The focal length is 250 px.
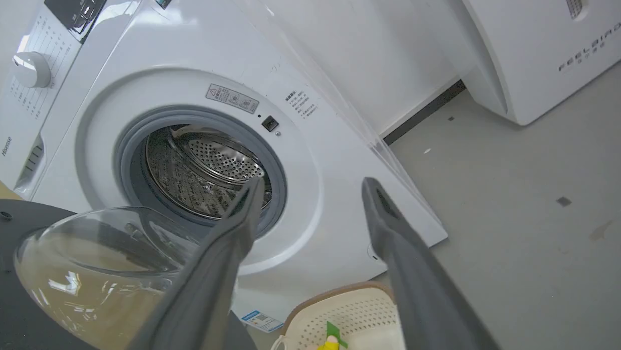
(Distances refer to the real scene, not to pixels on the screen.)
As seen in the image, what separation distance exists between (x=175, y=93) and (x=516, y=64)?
2.217ft

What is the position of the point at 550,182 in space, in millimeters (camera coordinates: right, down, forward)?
(493, 16, 495)

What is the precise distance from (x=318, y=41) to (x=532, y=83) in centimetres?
56.8

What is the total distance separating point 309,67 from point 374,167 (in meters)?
0.24

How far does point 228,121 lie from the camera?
1.375 ft

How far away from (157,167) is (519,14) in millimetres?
802

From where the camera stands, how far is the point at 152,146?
50.1 cm

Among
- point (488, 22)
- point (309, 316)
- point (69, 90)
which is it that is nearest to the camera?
point (69, 90)

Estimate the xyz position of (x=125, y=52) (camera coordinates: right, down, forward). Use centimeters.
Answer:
(-27.6, -18.1, 35.0)

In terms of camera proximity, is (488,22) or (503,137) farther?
(503,137)

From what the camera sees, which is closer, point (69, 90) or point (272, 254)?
point (69, 90)

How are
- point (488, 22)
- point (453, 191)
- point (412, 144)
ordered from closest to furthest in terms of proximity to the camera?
point (488, 22) → point (453, 191) → point (412, 144)

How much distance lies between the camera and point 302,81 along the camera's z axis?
36.8cm

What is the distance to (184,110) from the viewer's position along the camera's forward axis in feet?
1.34

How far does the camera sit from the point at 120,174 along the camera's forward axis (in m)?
0.48

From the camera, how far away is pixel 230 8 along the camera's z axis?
1.040 feet

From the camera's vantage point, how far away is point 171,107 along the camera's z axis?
412 millimetres

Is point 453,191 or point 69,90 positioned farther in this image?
point 453,191

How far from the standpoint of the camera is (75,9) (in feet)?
1.06

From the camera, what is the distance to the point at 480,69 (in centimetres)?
56.4

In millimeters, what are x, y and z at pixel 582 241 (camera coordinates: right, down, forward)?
(462, 113, 403)

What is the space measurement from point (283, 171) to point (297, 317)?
344mm

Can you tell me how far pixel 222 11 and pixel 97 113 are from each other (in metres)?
0.30
